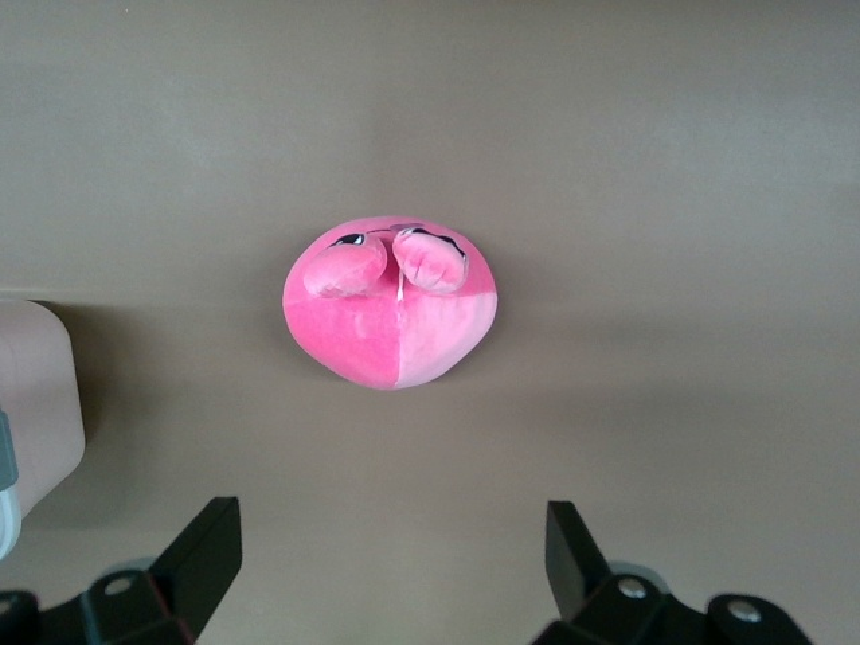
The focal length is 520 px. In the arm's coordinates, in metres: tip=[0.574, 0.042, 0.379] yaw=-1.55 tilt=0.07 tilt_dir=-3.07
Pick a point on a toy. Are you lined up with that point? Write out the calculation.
Toy: pixel (390, 298)
Going straight down, the gripper lands at: (415, 343)
Gap right in the image ≈ -0.017 m
Gap up in the image ≈ 0.036 m
Image right, in the arm's axes = (cos(yaw), sin(yaw)) = (cos(-1.55), sin(-1.55)) = (0.021, -1.000)
Image up, in the arm's axes = (-sin(yaw), cos(yaw)) = (1.000, 0.021)
Move = gap right × image right + gap up × image up = -0.017 × (0.021, -1.000) + 0.036 × (1.000, 0.021) = (0.036, 0.018) m
Target = tip + move = (0.574, 0.042) + (0.036, 0.018) = (0.610, 0.060) m
Length of the move = √(0.036² + 0.018²) = 0.040 m
Lined up (within 0.02 m)? 0.040 ≥ 0.02, so no
